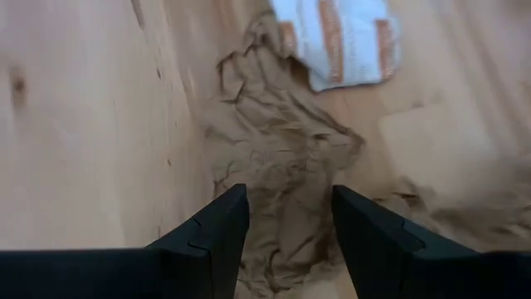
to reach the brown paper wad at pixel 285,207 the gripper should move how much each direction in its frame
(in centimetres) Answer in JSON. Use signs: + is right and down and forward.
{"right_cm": -0.2, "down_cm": 1.3, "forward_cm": 1.4}
